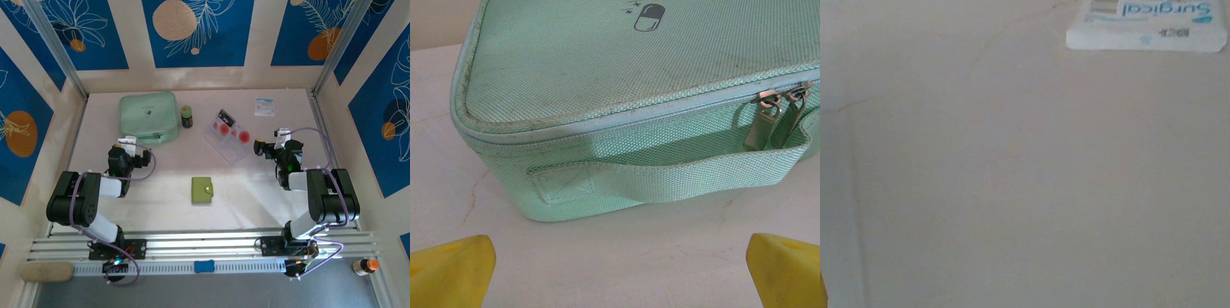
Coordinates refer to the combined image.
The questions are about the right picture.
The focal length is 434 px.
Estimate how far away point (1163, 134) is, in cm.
22.3
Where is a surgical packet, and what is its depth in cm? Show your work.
Location: (1147, 5)
Edges: (1083, 3), (1222, 6)
Apparent size = √((1222 - 1083)² + (6 - 3)²) = 139 px
True size ≈ 9.4 cm
Depth = focal length · true size / apparent size = 434 · 9.4 / 139 = 29.3 cm
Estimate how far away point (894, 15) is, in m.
0.347
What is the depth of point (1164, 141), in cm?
22.1
